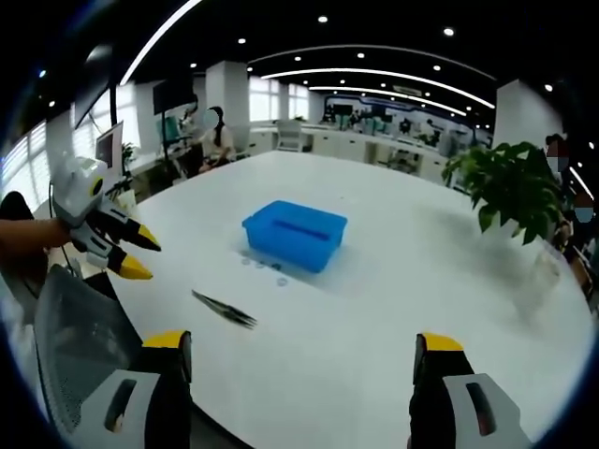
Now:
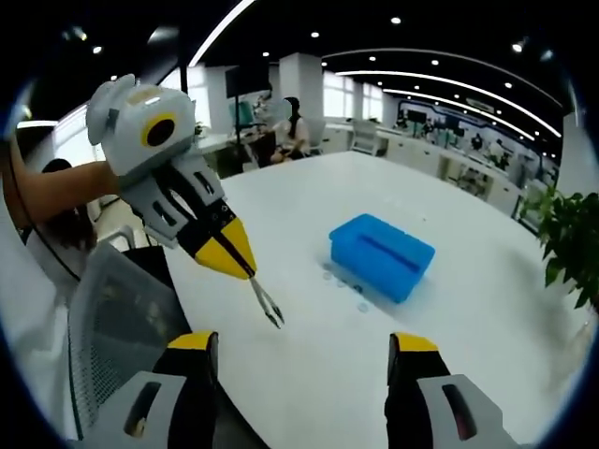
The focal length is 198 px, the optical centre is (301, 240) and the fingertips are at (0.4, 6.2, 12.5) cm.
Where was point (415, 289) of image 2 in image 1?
[333, 258]
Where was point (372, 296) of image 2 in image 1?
[291, 270]
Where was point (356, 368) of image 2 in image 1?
[282, 336]
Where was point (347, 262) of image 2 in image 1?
[263, 245]
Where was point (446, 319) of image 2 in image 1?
[372, 279]
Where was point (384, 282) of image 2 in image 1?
[300, 256]
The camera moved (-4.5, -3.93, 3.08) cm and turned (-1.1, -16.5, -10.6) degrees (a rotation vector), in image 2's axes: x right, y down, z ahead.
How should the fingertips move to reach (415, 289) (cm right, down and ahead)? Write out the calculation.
In image 1: (333, 258)
Lens distortion: too large to triangulate
Depth ≈ 29.5 cm
Right of the camera ≈ 19.5 cm
Down from the camera ≈ 8.4 cm
Offset = (right, down, depth) − fingertips = (19.5, 8.4, 29.5) − (0.4, 6.2, 12.5) = (19.1, 2.2, 17.0) cm
Between the fingers? no
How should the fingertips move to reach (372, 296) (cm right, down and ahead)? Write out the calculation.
In image 1: (291, 270)
Lens distortion: too large to triangulate
Depth ≈ 29.1 cm
Right of the camera ≈ 11.2 cm
Down from the camera ≈ 8.7 cm
Offset = (right, down, depth) − fingertips = (11.2, 8.7, 29.1) − (0.4, 6.2, 12.5) = (10.8, 2.5, 16.6) cm
Between the fingers? no
